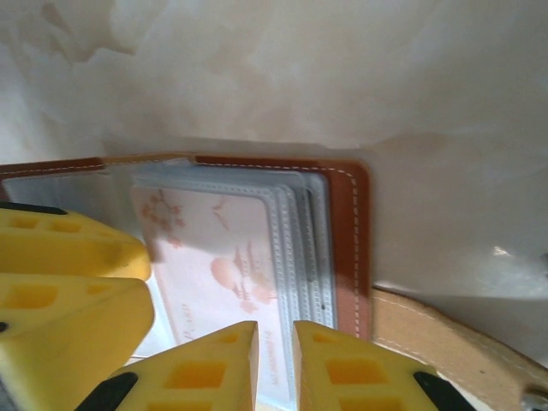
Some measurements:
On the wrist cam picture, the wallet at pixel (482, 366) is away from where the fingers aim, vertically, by 9 mm down.
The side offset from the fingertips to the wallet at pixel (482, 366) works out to 59 mm right.
